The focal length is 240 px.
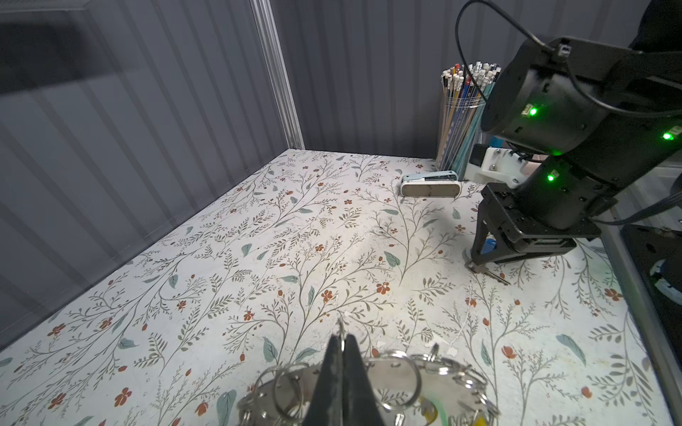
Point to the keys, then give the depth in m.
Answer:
(488,273), 0.311 m

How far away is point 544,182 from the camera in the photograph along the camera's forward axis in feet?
0.73

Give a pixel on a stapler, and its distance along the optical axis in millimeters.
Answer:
(430, 185), 444 millimeters

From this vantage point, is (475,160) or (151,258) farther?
(151,258)

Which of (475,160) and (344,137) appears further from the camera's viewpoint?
(344,137)

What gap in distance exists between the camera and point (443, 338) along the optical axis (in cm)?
25.8

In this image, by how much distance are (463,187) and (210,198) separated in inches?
22.99

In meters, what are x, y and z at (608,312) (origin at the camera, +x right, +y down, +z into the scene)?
(0.282, 0.099, 0.253)

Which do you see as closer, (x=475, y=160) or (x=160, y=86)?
(x=475, y=160)

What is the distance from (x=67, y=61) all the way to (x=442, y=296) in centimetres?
63.3

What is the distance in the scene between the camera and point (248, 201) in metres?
0.55

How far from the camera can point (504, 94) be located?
19.1cm

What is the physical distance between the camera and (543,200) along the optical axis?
0.737 feet

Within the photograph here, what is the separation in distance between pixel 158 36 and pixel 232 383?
576 millimetres

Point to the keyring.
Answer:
(399, 373)

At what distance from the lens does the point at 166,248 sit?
0.46m

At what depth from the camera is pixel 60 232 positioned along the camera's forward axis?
391 millimetres

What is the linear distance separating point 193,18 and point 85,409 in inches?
24.87

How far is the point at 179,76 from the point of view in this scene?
0.50m

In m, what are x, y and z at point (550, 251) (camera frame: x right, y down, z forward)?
(0.208, 0.036, 0.238)
